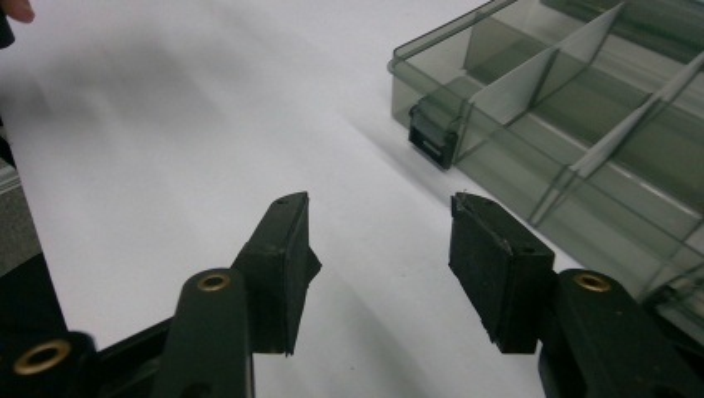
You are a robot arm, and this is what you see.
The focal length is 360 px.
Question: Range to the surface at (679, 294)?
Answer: 11.6 cm

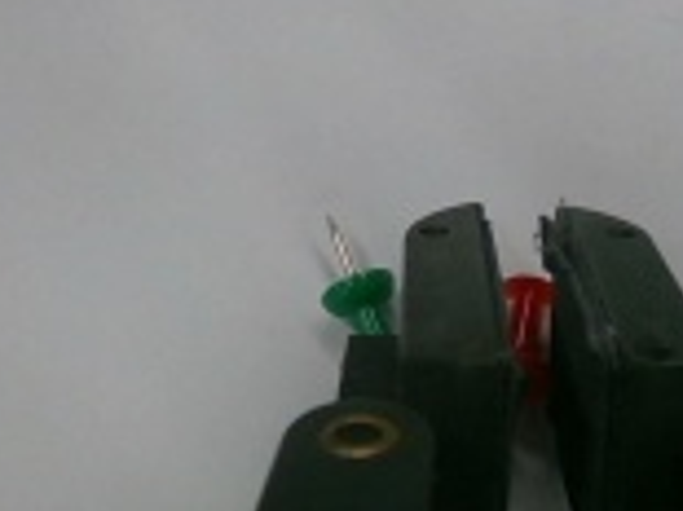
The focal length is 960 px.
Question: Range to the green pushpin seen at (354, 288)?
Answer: 9.7 cm

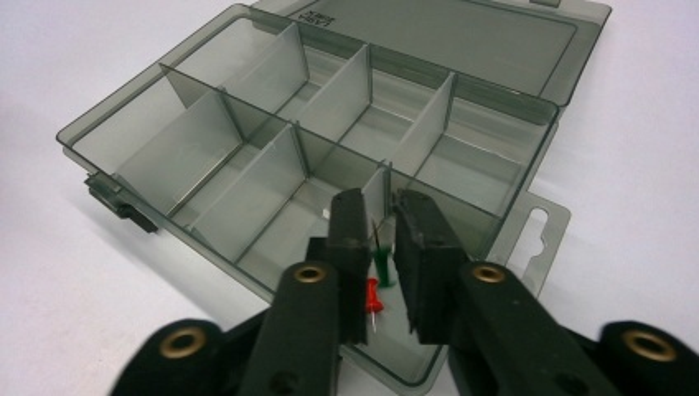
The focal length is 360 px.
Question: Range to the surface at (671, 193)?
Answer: 17.1 cm

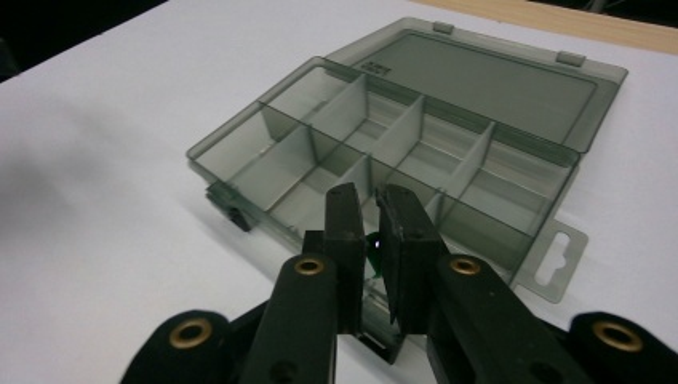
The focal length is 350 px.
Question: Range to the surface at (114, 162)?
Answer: 28.6 cm

